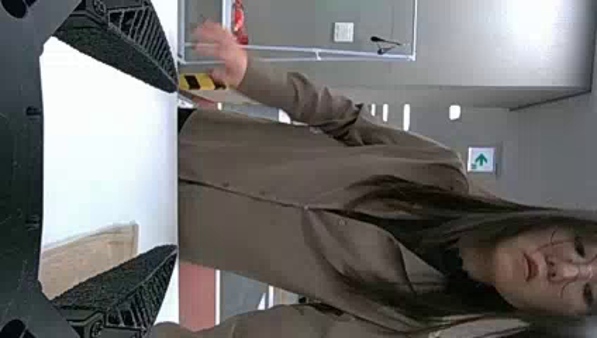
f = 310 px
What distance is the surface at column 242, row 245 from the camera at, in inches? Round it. Its depth is about 23 in.
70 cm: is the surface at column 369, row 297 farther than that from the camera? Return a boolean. false
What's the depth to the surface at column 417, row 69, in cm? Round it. It's 197 cm away.
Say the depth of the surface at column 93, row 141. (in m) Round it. The camera is 0.36 m from the surface at column 93, row 141.
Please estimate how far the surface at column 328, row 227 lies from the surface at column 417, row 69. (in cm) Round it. roughly 176 cm
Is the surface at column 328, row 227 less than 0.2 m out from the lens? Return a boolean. false
